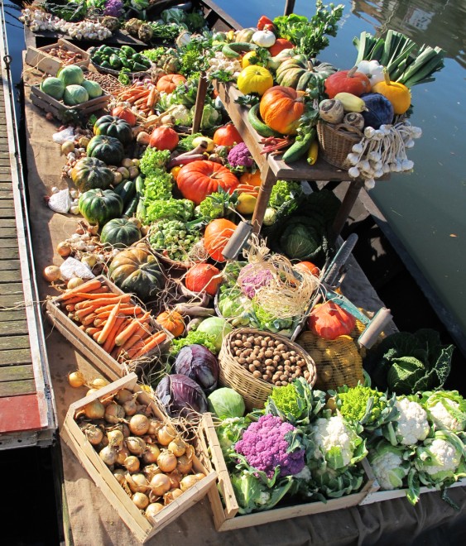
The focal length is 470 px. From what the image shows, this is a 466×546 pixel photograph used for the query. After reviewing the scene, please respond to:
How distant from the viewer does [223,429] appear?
2959mm

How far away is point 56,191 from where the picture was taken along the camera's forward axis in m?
4.90

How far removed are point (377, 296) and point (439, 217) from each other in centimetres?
328

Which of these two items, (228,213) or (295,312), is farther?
(228,213)

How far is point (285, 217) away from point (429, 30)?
40.7ft

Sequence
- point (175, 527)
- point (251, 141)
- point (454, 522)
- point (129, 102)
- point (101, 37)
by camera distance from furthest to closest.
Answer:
point (101, 37)
point (129, 102)
point (251, 141)
point (454, 522)
point (175, 527)

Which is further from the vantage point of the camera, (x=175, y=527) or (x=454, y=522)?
(x=454, y=522)

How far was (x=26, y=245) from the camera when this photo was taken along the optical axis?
3.81 meters

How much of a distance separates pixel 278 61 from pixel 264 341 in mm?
2644

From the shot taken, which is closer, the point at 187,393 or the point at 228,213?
the point at 187,393

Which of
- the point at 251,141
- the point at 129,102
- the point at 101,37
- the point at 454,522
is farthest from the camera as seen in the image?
the point at 101,37

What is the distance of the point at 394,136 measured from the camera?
337 cm

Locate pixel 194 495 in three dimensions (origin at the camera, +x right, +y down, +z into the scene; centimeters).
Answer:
(-21, 121, 254)

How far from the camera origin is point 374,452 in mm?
3062

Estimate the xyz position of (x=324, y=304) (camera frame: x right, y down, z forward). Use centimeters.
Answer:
(70, 24, 358)

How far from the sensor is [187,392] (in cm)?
309

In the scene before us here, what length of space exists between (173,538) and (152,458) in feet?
1.53

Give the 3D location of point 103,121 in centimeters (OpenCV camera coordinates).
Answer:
(-156, -182, 561)

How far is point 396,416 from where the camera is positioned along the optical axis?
2977mm

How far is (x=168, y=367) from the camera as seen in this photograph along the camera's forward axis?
3.41 metres

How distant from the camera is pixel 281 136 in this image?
391cm

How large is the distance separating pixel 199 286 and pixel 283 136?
1452 millimetres

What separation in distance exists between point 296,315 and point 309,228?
4.01 ft
